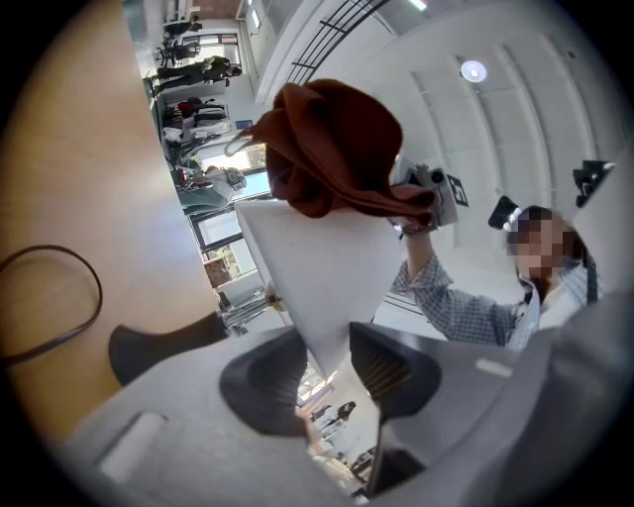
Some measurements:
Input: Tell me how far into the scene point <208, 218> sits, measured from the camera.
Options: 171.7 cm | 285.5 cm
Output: 285.5 cm
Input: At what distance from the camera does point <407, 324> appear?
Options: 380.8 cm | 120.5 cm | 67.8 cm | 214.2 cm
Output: 214.2 cm
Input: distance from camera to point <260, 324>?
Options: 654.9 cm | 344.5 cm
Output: 344.5 cm
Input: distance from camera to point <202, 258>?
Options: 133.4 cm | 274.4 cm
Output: 274.4 cm
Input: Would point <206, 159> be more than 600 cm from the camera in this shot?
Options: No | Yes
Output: No
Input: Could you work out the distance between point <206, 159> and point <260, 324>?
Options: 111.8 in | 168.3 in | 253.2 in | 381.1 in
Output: 168.3 in
